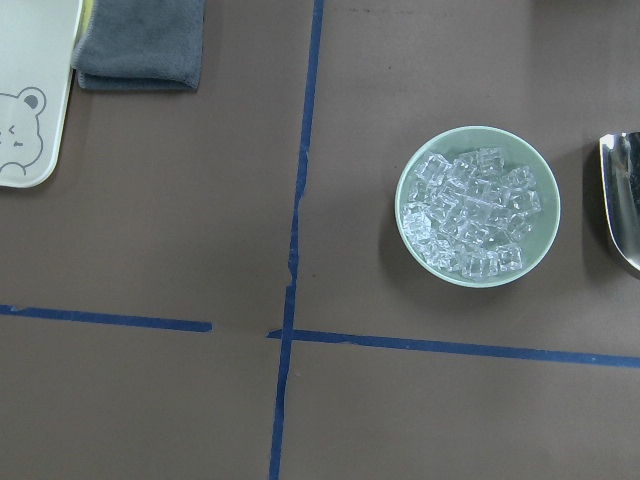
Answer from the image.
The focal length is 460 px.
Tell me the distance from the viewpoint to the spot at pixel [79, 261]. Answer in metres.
The depth is 0.451 metres.
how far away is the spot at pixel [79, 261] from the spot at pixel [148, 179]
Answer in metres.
0.104 metres
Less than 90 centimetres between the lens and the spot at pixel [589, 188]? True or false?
true
